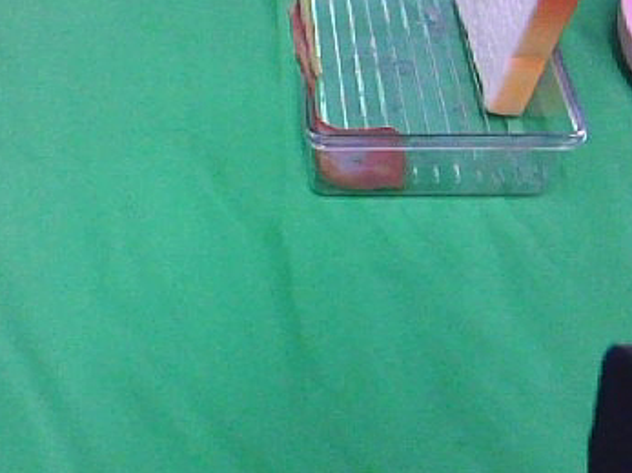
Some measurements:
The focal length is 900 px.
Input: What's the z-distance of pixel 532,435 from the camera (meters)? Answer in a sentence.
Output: The depth at pixel 532,435 is 0.395 m.
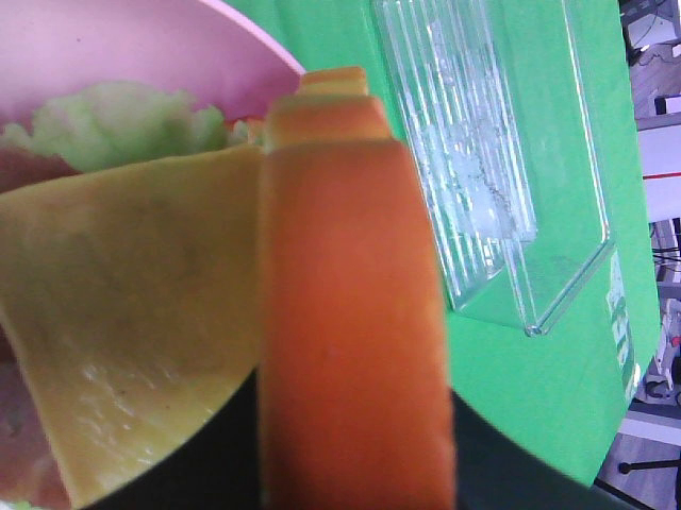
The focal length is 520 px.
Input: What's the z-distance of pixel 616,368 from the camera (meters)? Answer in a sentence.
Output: The depth at pixel 616,368 is 0.494 m.
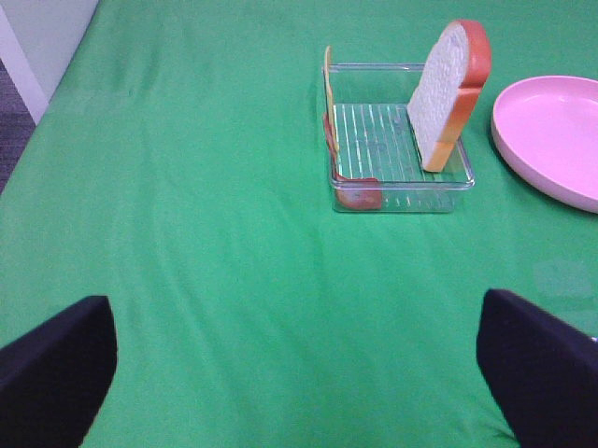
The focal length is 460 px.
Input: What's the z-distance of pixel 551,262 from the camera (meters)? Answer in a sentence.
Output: The depth at pixel 551,262 is 0.429 m.
